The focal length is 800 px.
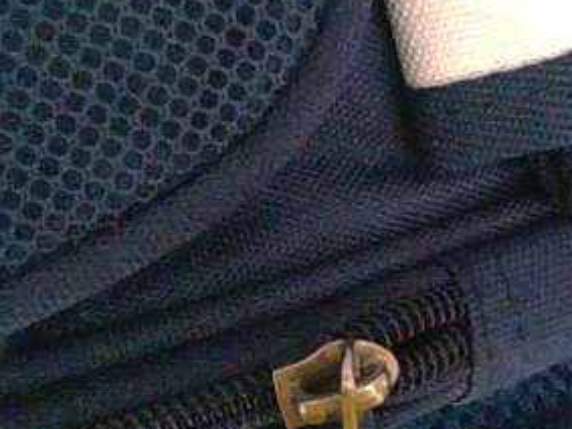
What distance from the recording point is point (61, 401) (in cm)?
9.5

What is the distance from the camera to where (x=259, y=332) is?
97 mm

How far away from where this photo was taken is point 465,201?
0.325 ft

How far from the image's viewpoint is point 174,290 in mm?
94

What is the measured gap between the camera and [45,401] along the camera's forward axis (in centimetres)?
9.5
